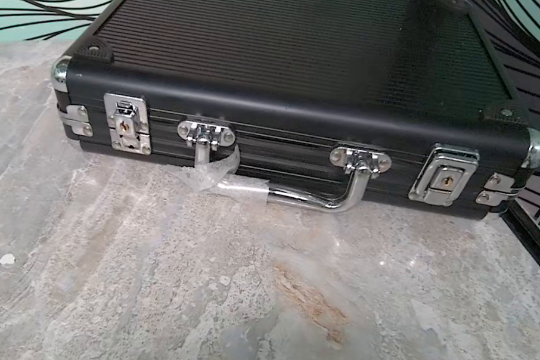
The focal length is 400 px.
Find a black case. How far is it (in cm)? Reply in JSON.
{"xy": [293, 49], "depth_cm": 28.3}
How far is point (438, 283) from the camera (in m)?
0.242
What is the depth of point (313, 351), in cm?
20.5
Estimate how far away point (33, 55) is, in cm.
37.2
